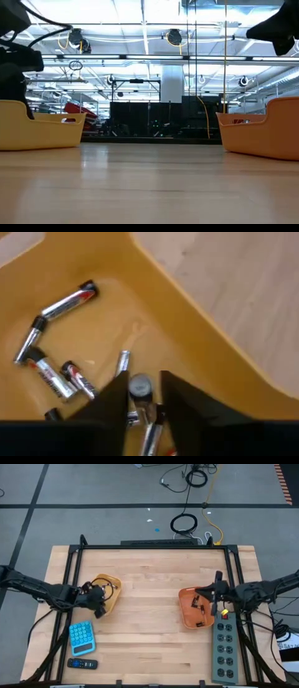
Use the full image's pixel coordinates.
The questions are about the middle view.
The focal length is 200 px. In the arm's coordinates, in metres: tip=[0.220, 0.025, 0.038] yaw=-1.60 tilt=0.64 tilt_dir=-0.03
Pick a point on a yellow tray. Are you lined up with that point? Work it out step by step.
Yellow tray: at (218, 350)
Where the gripper would land if it went straight down: (139, 389)
Error right in the picture ~ 0.052 m
Error up in the picture ~ 0.023 m
Picture right, in the arm's axes = (cos(yaw), sin(yaw)) = (cos(-1.60), sin(-1.60)) = (-0.029, -1.000)
Picture up, in the arm's axes = (-sin(yaw), cos(yaw)) = (1.000, -0.029)
Move = error right * picture right + error up * picture up = 0.052 * (-0.029, -1.000) + 0.023 * (1.000, -0.029) = (0.021, -0.053) m
Goal = tip + move = (0.220, 0.025) + (0.021, -0.053) = (0.241, -0.028) m
Length of the move = sqrt(0.021**2 + (-0.053)**2) = 0.057 m
Lined up (within 0.02 m)? 0.057 >= 0.02, so no
